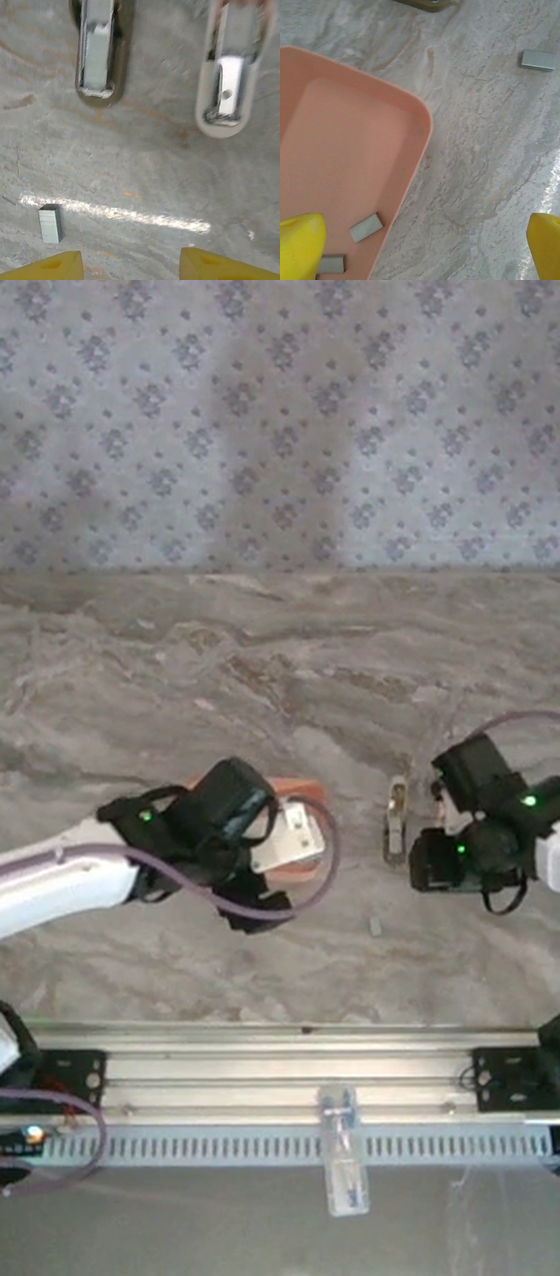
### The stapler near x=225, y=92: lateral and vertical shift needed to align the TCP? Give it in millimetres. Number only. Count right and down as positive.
(47, -46)

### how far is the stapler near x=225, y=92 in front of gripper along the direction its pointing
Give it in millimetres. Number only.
63

